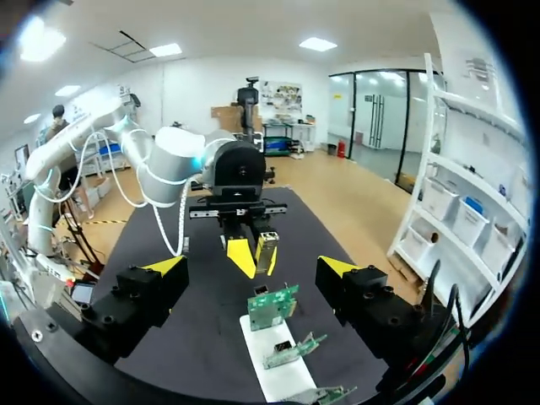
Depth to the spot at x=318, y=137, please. 14.8 ft or so.
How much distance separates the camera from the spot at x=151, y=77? 9.2 ft, roughly.
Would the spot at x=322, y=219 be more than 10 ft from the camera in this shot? Nope
